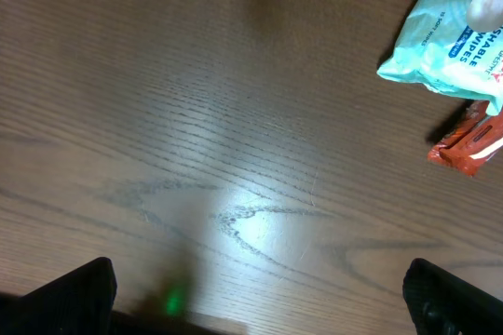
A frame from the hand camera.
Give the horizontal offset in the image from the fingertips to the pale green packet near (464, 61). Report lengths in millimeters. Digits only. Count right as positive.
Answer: 127
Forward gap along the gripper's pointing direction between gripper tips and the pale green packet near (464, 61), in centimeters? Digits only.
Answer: 12.4
